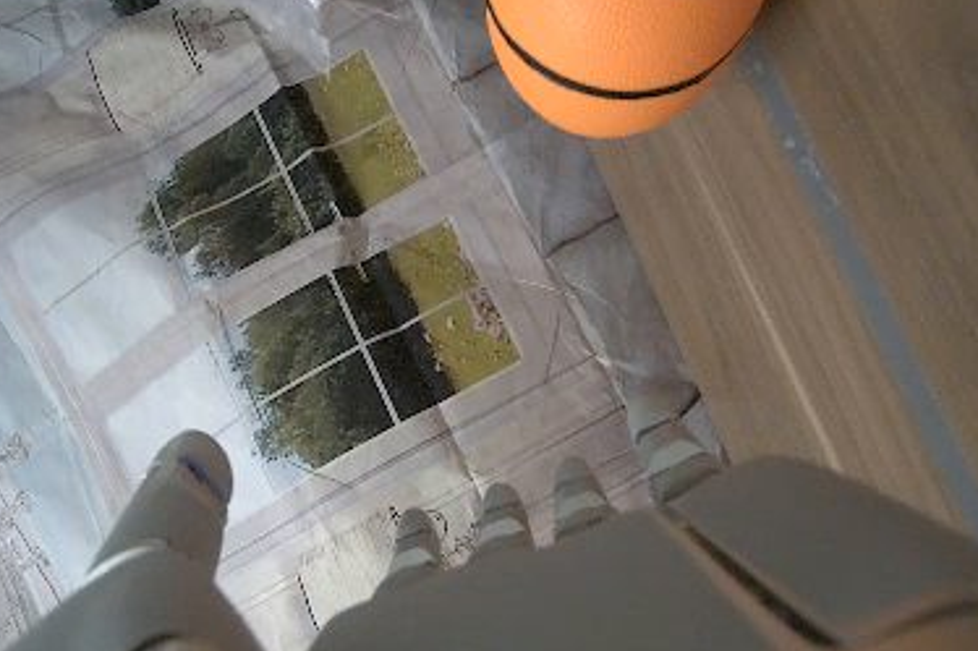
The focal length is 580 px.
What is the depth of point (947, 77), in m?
0.19
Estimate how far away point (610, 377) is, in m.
0.52
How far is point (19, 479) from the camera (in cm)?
61.0
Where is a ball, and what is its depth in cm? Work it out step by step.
Location: (631, 22)
Endpoints: (490, 31), (751, 31)
Apparent size = 751 - 490 = 261 px
True size ≈ 10.2 cm
Distance from the camera = focal length * true size / apparent size = 580 * 10.2 / 261 = 22.7 cm
